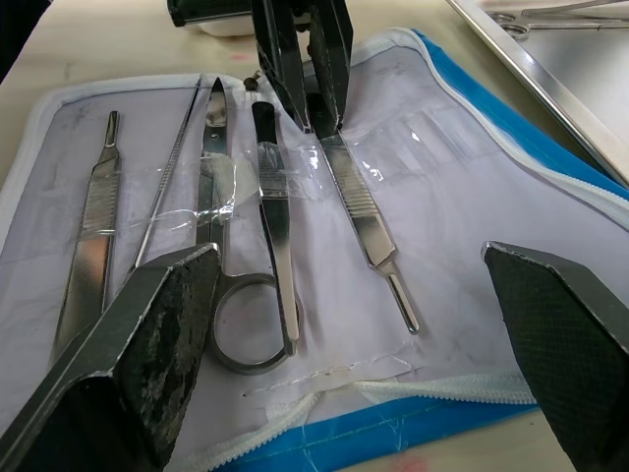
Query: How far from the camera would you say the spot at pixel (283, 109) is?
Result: The spot at pixel (283, 109) sits 15.4 centimetres from the camera.
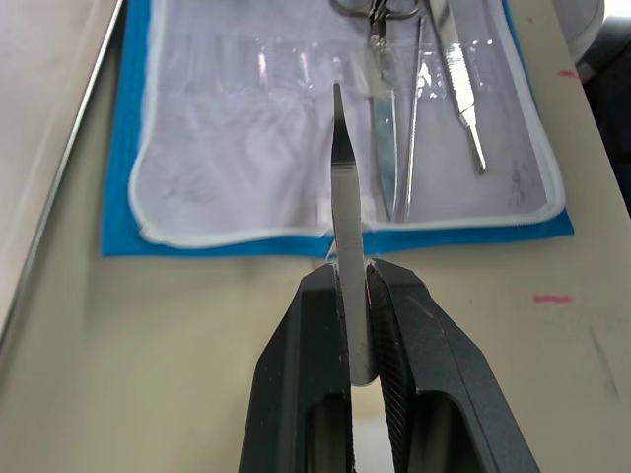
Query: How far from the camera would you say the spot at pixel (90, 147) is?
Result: The spot at pixel (90, 147) sits 16.3 centimetres from the camera.
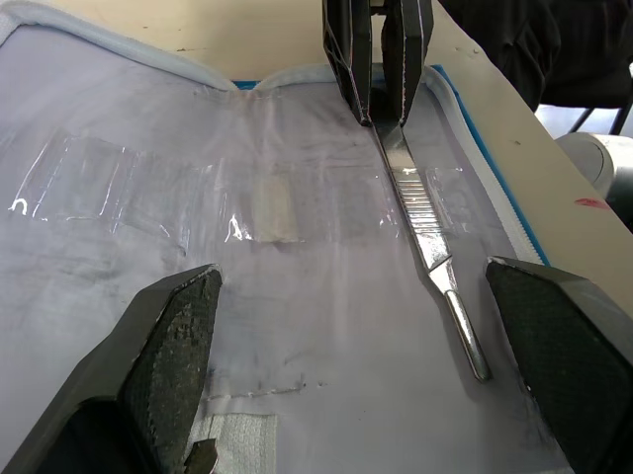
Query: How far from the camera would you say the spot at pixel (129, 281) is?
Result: The spot at pixel (129, 281) sits 9.6 centimetres from the camera.
